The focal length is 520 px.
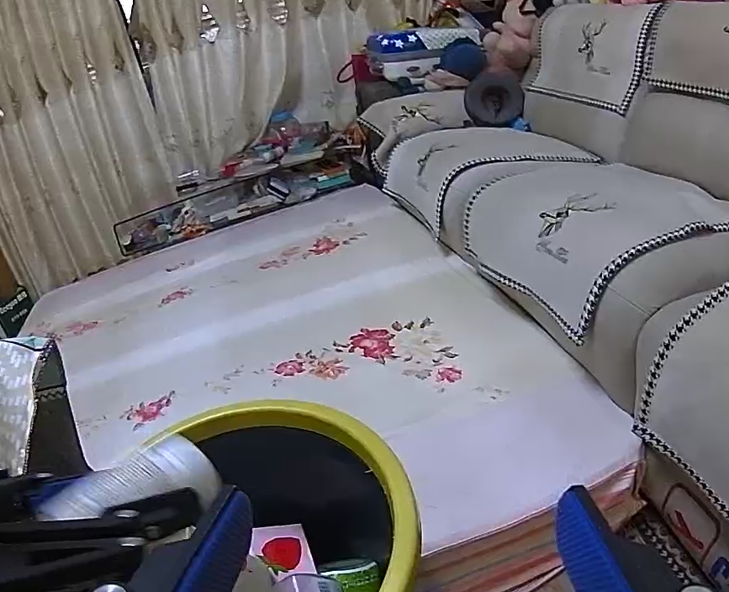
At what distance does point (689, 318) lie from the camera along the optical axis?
667mm

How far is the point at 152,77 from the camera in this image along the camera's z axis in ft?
7.954

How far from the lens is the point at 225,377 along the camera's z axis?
4.098ft

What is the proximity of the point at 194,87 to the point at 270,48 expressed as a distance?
1.458ft

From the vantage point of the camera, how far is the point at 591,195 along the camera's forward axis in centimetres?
104.2

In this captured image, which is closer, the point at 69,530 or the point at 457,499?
the point at 69,530

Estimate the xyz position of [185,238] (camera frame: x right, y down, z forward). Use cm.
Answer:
(-85.5, -29.0, 236.6)

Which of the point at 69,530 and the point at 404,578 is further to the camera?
the point at 404,578

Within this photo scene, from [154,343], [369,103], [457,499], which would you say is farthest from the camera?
[369,103]

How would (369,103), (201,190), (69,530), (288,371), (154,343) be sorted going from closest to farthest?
1. (69,530)
2. (288,371)
3. (154,343)
4. (369,103)
5. (201,190)

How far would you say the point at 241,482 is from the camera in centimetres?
36.0

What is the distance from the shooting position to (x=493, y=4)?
6.793 feet

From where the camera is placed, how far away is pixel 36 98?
2.231 metres

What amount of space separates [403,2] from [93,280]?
2.129 metres

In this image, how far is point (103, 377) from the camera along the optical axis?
55.07 inches

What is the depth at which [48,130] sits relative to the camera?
2.326 metres

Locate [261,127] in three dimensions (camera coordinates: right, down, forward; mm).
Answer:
(-559, -920, 2669)

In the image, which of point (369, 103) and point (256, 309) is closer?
point (256, 309)

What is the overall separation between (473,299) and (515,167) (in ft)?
1.297

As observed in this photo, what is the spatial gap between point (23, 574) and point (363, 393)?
3.248 feet

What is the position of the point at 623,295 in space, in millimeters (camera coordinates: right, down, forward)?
(436, -10, 798)

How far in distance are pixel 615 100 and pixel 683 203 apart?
0.650 meters

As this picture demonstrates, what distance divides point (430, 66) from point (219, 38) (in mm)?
1153
